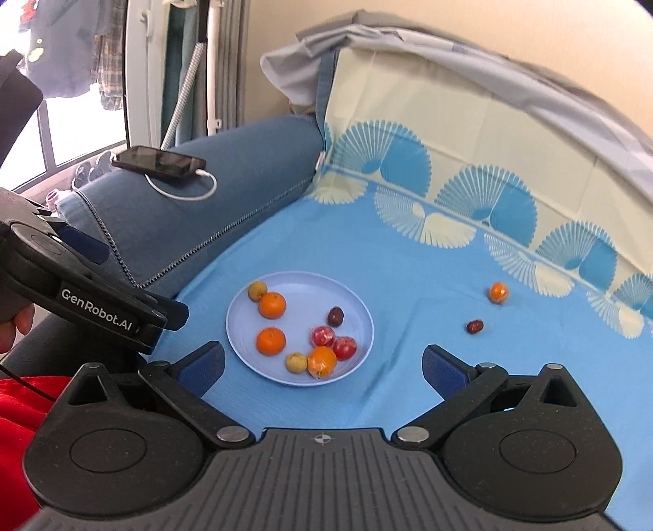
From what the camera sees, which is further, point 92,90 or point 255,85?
point 92,90

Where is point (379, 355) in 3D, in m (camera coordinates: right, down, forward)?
(0.075, 0.110, 0.401)

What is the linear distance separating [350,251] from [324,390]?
30.2 centimetres

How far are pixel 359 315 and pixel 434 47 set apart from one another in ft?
2.15

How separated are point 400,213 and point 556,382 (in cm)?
68.0

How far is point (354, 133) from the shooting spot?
2.355 ft

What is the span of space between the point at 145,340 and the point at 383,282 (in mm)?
441

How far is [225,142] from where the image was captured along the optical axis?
1.765 feet

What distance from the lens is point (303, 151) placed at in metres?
0.69

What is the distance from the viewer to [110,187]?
13.68 inches

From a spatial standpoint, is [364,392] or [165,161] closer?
[364,392]

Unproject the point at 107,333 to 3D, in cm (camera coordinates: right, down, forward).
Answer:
(-10.2, 2.7, 11.5)

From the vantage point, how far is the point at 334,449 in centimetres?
5.3

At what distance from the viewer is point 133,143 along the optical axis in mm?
952

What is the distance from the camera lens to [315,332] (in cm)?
39.1

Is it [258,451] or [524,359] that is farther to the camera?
[524,359]

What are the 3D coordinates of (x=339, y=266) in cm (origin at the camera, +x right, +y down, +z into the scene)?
(2.8, -1.5, 54.5)

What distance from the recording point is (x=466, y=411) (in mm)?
64

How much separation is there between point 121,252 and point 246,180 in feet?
0.90

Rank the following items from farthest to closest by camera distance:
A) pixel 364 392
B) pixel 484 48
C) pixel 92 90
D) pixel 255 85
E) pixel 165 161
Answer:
pixel 92 90
pixel 255 85
pixel 484 48
pixel 165 161
pixel 364 392

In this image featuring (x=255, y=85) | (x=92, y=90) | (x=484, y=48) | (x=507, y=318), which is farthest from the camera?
(x=92, y=90)

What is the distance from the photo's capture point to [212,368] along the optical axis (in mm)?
116

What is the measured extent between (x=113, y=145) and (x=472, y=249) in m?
2.46
